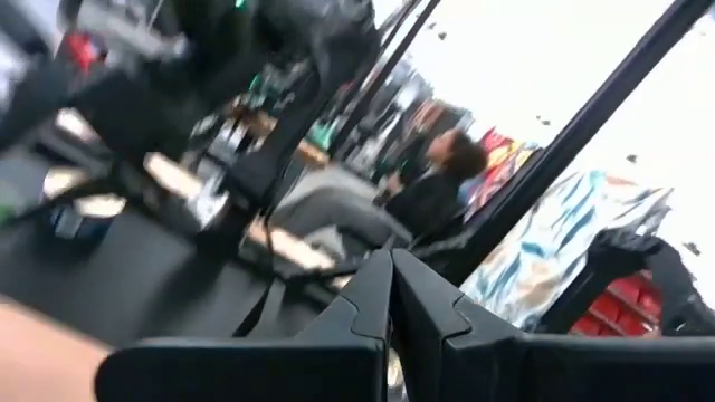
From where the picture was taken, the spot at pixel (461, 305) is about 0.07m away.
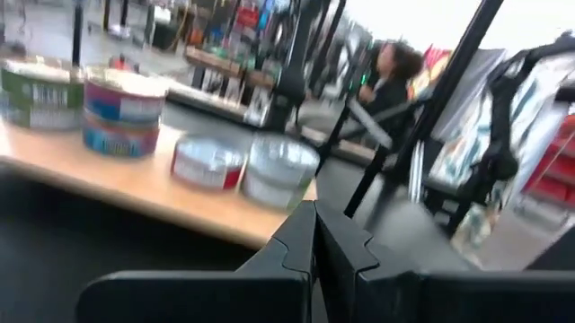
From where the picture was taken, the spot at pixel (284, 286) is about 0.03m away.
